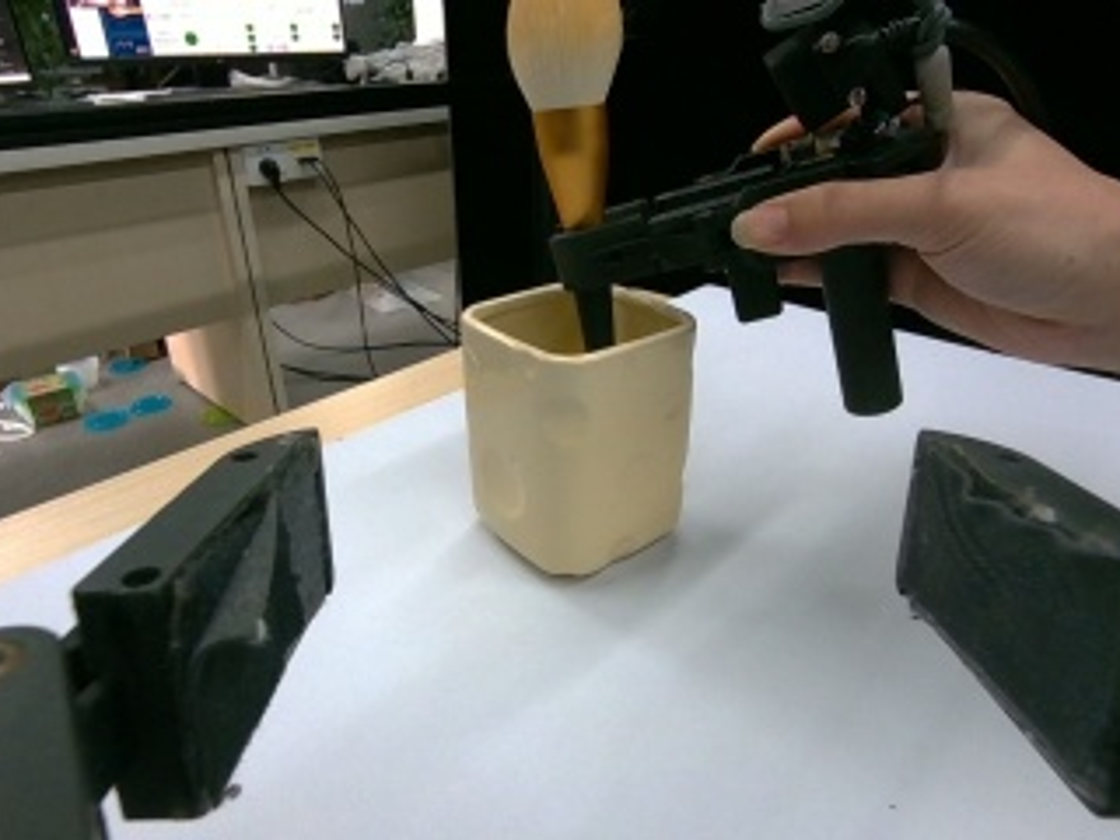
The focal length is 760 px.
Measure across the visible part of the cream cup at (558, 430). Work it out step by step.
True size ≈ 9.7 cm
Edge pixels: (467, 430), (687, 430)
Apparent size = 687 − 467 = 220 px
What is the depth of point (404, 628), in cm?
31.9
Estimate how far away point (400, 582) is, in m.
0.344
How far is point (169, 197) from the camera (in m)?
1.431
